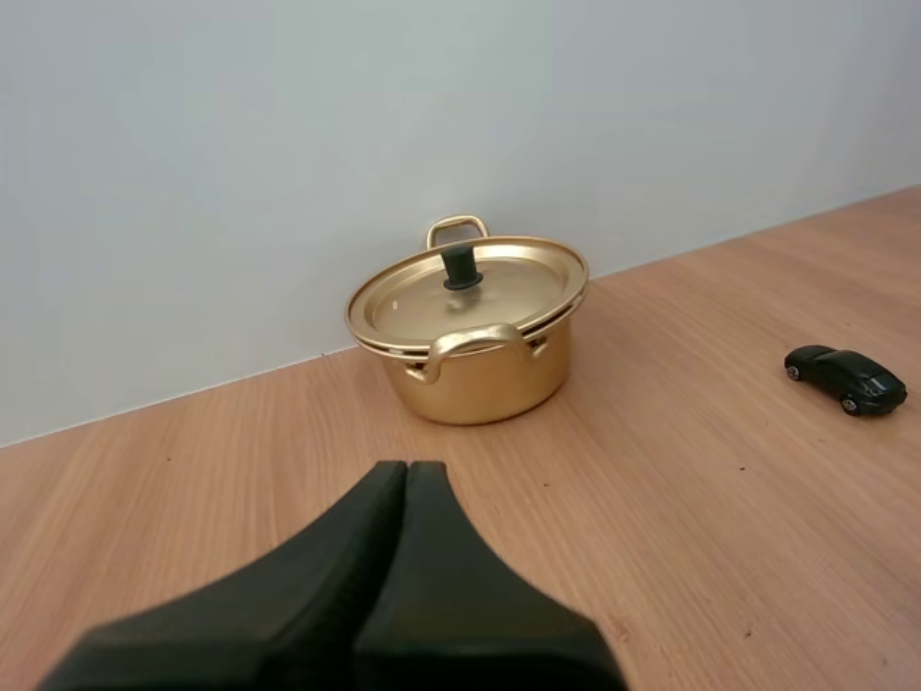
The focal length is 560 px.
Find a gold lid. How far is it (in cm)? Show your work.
Location: (536, 277)
Endpoints: (353, 298), (583, 259)
Size in pixels = √((583 − 353)² + (298 − 259)²) = 233 px
Actual size ≈ 16.8 cm
Depth = focal length × actual size / size in pixels = 560 × 16.8 / 233 = 40.4 cm
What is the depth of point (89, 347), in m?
0.45
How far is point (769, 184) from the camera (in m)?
0.54
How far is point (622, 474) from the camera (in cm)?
31.1
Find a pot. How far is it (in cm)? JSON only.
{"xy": [468, 308], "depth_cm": 35.8}
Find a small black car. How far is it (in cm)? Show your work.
Location: (865, 387)
Endpoints: (798, 348), (894, 408)
Size in pixels = √((894 − 798)² + (408 − 348)²) = 113 px
Actual size ≈ 6.3 cm
Depth = focal length × actual size / size in pixels = 560 × 6.3 / 113 = 31.2 cm
